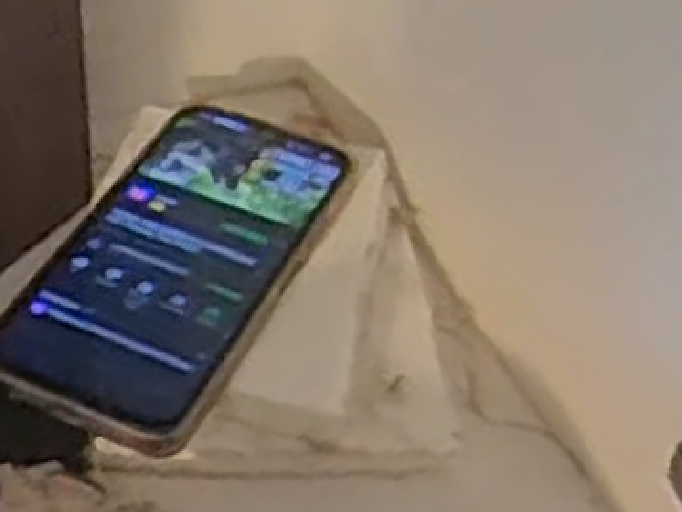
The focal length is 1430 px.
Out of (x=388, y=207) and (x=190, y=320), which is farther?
(x=388, y=207)

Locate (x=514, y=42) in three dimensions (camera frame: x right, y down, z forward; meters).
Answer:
(0.065, -0.080, 0.544)

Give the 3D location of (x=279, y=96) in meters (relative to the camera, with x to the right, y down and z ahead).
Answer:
(-0.028, -0.075, 0.670)

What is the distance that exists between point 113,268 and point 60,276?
0.020 m

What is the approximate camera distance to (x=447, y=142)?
59.1 centimetres

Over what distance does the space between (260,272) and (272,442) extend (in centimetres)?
6.4

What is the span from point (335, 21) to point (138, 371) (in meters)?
0.210

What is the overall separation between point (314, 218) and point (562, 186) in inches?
3.66

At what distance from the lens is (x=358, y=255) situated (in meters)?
0.542

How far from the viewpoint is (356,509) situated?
19.57 inches

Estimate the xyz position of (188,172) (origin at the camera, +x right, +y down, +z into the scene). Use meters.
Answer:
(-0.060, -0.032, 0.558)

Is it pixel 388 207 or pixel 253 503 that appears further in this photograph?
pixel 388 207

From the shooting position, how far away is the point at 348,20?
2.023ft

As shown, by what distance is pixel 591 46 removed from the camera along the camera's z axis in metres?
0.507

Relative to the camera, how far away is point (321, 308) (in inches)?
20.39

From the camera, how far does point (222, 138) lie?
57.7 cm

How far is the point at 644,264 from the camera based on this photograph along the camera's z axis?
0.516m

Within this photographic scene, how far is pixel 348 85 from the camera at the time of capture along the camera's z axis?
2.071 ft

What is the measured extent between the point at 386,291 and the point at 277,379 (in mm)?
73

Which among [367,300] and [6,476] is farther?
[367,300]

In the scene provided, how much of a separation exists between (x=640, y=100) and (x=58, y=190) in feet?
0.735
